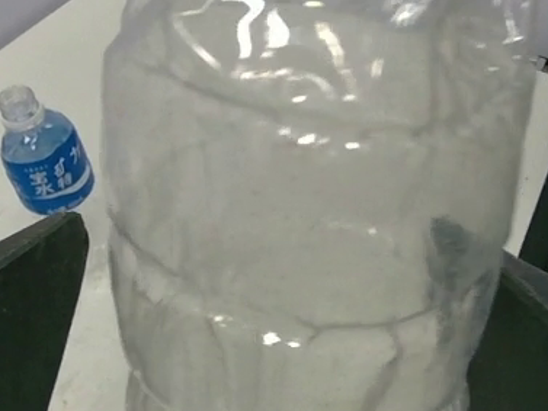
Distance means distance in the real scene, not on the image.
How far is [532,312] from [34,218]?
2.073ft

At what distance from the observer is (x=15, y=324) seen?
113mm

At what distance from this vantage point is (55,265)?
0.13m

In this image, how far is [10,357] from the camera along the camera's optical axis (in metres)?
0.11

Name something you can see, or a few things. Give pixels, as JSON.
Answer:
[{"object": "clear bottle", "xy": [316, 92]}]

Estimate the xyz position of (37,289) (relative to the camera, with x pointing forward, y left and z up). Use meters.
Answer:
(0.123, 0.046, -0.016)

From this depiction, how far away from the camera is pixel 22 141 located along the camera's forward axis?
479 mm

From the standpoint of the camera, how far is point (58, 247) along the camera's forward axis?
13.3 centimetres

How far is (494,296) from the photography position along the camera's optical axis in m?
0.11

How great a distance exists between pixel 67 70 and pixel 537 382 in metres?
0.81

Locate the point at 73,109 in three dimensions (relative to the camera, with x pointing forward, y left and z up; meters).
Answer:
(0.760, 0.244, 0.118)

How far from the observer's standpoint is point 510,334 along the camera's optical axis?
9.9cm

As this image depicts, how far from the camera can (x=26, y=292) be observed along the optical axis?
11.7 cm
